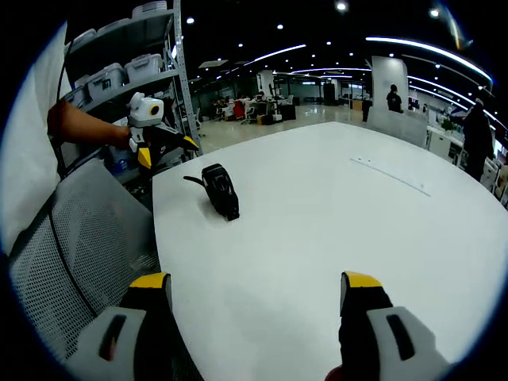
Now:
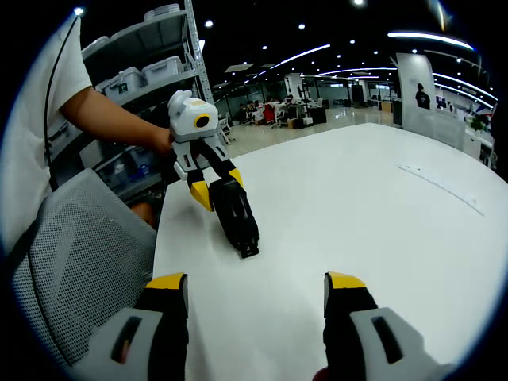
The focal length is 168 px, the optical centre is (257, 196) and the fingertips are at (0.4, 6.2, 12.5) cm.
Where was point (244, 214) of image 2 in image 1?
[229, 189]
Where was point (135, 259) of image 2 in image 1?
[138, 238]
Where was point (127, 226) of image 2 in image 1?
[129, 210]
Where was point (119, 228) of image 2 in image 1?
[122, 212]
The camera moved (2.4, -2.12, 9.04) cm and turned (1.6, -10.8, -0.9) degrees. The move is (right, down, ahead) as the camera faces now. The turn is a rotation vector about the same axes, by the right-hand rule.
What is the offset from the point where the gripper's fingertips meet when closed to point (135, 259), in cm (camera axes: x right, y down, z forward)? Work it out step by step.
In image 1: (138, 238)
Lens distortion: too large to triangulate
Depth by eye ≈ 21.2 cm
Right of the camera ≈ -20.4 cm
Down from the camera ≈ 10.7 cm
Offset = (right, down, depth) - fingertips = (-20.4, 10.7, 21.2) - (0.4, 6.2, 12.5) = (-20.8, 4.5, 8.7) cm
Between the fingers? no
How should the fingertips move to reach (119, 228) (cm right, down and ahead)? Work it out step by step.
In image 1: (122, 212)
Lens distortion: too large to triangulate
Depth by eye ≈ 21.4 cm
Right of the camera ≈ -23.8 cm
Down from the camera ≈ 5.5 cm
Offset = (right, down, depth) - fingertips = (-23.8, 5.5, 21.4) - (0.4, 6.2, 12.5) = (-24.2, -0.7, 8.9) cm
Between the fingers? no
